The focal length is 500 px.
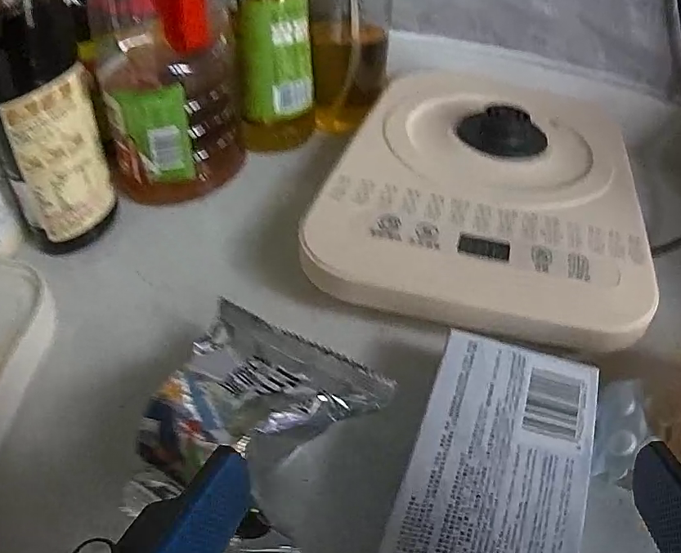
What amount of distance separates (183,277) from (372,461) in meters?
0.137

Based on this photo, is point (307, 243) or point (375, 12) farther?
point (375, 12)

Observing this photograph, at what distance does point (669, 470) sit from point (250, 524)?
0.391ft

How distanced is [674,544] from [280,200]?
0.263 m

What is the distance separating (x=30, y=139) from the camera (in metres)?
0.213

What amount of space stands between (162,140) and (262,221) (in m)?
0.074

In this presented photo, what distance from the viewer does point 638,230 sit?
0.230 m

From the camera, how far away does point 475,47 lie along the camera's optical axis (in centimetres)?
34.9

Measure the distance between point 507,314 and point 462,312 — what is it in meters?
0.019

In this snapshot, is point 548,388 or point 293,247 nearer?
point 548,388

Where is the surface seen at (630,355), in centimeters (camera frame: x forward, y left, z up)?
(20.7, -13.6, -3.7)

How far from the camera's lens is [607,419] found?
6.60 inches

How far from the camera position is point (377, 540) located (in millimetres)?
159

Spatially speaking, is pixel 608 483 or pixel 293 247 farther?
pixel 293 247

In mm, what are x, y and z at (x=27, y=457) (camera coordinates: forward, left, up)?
(182, 144, -74)

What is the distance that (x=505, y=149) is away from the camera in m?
0.278

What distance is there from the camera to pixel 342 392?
0.578 ft

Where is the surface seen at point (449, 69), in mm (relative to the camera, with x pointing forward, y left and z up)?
(357, -78, 160)

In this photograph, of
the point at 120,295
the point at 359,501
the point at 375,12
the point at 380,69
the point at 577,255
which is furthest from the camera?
the point at 380,69

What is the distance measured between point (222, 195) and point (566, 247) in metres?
0.198

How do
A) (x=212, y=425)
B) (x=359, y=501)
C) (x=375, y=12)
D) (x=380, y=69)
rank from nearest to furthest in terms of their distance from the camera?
(x=212, y=425)
(x=359, y=501)
(x=375, y=12)
(x=380, y=69)

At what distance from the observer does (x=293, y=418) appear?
0.159m

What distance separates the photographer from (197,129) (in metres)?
0.268
